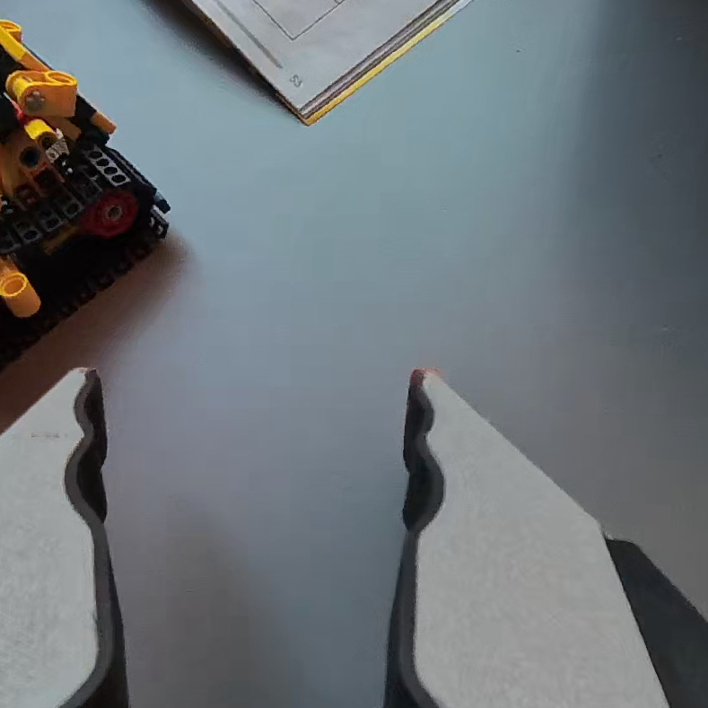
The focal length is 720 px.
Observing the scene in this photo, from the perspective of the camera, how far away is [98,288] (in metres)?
0.191

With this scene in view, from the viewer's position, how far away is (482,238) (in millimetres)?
189

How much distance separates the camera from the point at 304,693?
14.1 cm

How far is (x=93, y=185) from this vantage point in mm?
176

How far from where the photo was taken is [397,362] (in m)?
0.175

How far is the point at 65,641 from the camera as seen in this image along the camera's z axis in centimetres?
6.9

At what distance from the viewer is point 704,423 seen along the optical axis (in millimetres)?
161
